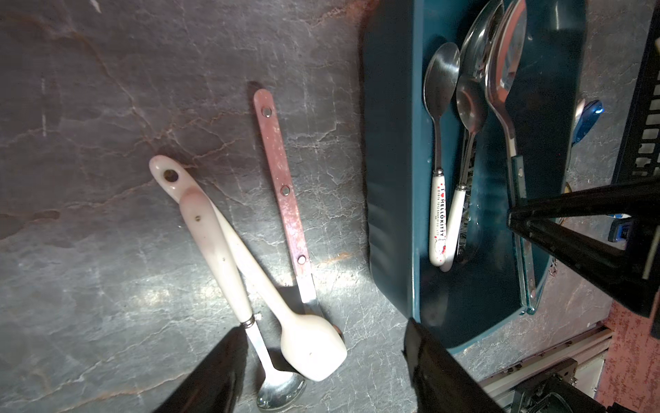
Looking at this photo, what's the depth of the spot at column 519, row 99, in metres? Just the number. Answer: 0.204
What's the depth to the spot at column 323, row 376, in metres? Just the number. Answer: 0.174
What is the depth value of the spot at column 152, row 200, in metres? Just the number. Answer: 0.128
